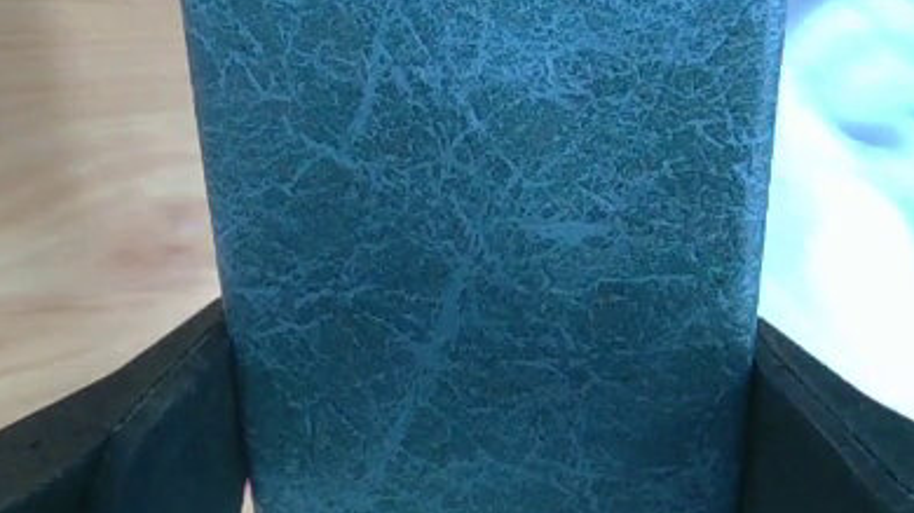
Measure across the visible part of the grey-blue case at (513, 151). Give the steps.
Actual span ≈ 6.2 cm
Endpoints: (202, 151), (769, 151)
Span in the image = 769 − 202 = 567 px
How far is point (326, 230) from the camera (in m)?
0.116
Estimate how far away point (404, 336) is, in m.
0.120
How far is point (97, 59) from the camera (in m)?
0.279
